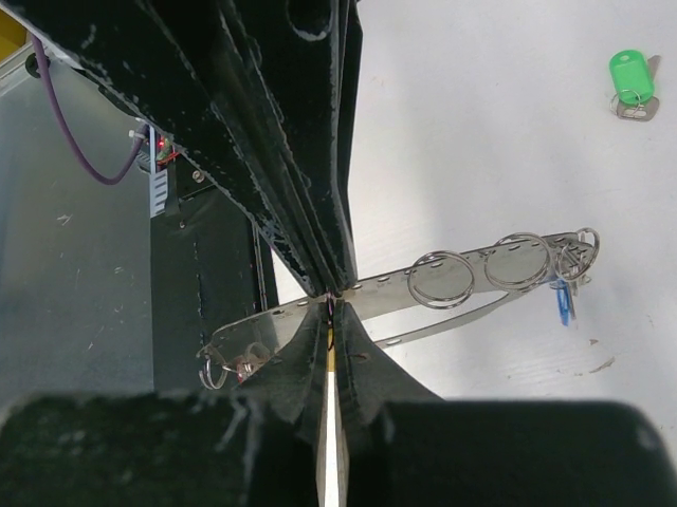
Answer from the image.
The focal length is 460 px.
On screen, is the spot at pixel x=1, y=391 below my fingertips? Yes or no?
Yes.
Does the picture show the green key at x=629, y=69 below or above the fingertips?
Above.
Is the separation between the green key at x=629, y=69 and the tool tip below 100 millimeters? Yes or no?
No.
